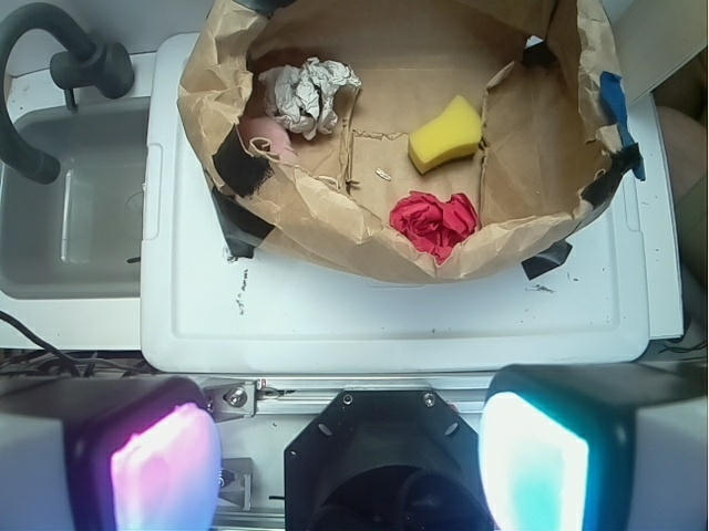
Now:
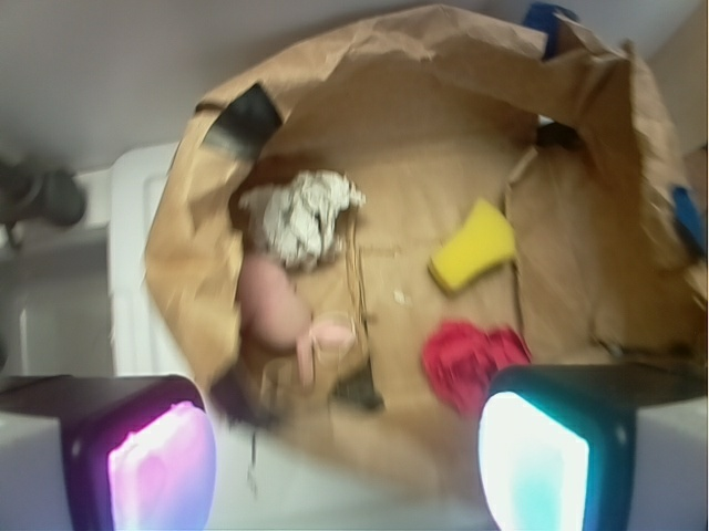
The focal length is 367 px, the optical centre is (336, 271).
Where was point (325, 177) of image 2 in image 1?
[330, 65]
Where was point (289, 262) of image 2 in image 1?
[292, 126]
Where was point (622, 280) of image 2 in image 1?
[574, 180]
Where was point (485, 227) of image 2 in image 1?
[458, 117]
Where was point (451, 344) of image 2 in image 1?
[414, 206]
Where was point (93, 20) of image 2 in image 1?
out of view
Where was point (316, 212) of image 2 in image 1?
[317, 86]
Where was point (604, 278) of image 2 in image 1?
[561, 181]
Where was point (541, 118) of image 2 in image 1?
[527, 41]
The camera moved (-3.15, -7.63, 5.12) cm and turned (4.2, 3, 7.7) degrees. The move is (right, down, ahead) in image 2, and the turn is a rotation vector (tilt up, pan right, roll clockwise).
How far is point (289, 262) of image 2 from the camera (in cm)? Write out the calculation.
Match in image 1: (292, 126)
Lens distortion: small
Without the rotation = (292, 126) rotated by (-4.2, -3, -7.7) degrees = (257, 163)
Shift in y = 163 - 262 = -99 px
Pixels from centre = 163 - 271 = -108 px
Depth = (focal length × move down - pixels from centre × move ahead) / shift = (367 × (-7.63) - (-108) × 5.12) / (-99) = (-2800.21 - (-552.96)) / (-99) = -2247.25 / (-99) = 22.7 cm
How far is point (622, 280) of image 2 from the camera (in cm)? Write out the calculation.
Match in image 1: (574, 180)
Lens distortion: too large to triangulate
Estimated depth ≈ 22.6 cm
